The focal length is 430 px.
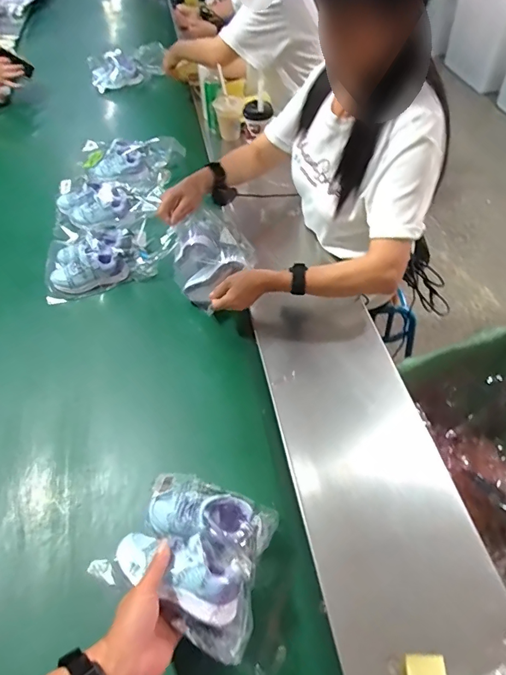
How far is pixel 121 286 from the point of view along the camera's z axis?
1.030m

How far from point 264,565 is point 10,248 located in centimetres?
110.2

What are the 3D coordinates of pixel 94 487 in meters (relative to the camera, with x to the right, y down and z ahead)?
(-0.267, 0.253, 0.725)

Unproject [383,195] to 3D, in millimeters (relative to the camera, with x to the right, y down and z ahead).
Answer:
(243, -265, 798)

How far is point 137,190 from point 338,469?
0.914 meters

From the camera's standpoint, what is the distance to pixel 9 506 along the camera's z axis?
2.297ft

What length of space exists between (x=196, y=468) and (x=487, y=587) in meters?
0.463

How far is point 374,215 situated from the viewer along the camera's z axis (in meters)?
0.815

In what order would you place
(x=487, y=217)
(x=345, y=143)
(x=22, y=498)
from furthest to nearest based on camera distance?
1. (x=487, y=217)
2. (x=345, y=143)
3. (x=22, y=498)

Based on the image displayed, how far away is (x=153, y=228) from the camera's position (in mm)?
1053

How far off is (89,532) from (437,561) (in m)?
0.530

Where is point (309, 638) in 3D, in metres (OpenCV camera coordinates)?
(0.075, 0.400, 0.572)

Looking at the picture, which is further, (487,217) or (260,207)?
(487,217)

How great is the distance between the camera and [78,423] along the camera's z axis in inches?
32.27

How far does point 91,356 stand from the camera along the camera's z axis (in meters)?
0.935

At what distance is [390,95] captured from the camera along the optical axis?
753 millimetres

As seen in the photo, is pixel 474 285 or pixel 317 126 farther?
pixel 474 285

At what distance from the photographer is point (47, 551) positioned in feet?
2.181

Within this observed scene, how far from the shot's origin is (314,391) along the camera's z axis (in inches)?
32.60

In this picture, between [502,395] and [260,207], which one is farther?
[260,207]

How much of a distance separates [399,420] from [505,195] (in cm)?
208.5

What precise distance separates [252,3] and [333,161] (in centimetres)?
92.0

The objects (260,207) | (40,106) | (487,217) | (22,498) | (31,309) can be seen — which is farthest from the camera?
(487,217)
